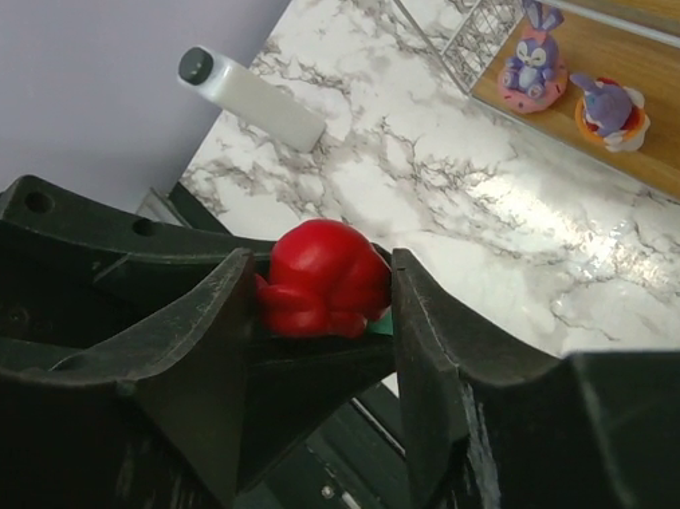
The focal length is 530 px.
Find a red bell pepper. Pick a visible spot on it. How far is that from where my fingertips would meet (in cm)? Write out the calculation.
Where the fingertips would meet: pixel (324, 262), depth ≈ 14.9 cm
Red bell pepper: pixel (329, 283), depth ≈ 13.3 cm
Ahead = object depth − fingertip depth = 13.3 − 14.9 = -1.6 cm
Right of the fingertips ≈ 0.2 cm
Down from the fingertips ≈ 0.3 cm
Total distance = √(ahead² + right² + down²) = √((-1.6)² + 0.2² + 0.3²) = 1.6 cm
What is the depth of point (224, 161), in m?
0.71
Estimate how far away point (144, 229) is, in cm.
17.3
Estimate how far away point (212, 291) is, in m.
0.11
